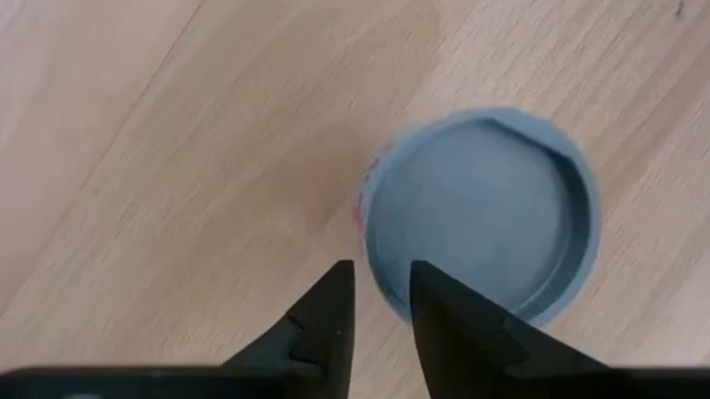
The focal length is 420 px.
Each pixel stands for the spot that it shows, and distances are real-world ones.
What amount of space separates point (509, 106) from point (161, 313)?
136 millimetres

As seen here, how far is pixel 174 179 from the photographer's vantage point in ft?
0.431

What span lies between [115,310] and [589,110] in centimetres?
17.4

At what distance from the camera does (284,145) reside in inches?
5.31

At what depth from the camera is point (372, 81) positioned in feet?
0.448

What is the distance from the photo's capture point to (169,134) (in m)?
0.130

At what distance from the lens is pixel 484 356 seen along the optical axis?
0.204 ft

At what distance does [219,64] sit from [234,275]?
0.223ft

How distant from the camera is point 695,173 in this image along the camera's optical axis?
0.155 metres

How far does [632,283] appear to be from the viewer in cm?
15.7

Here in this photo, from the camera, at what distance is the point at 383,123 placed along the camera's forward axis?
0.454 ft

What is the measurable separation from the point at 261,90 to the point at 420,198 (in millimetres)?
61

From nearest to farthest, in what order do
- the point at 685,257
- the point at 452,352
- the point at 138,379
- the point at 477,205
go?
1. the point at 138,379
2. the point at 452,352
3. the point at 477,205
4. the point at 685,257

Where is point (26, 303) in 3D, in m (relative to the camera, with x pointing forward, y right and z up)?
(0.129, -0.106, -0.034)

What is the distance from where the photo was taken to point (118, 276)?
13.2 centimetres

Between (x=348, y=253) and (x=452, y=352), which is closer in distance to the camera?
(x=452, y=352)

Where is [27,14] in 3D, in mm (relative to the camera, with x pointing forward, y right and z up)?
(160, -128, 72)

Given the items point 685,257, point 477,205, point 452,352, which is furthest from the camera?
point 685,257

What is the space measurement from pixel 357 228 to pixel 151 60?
0.109 m

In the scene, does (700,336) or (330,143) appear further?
(700,336)

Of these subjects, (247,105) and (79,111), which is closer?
(247,105)

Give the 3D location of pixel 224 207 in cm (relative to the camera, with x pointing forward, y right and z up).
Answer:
(13.4, -4.3, -0.3)

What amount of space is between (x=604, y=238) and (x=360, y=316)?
0.307 ft
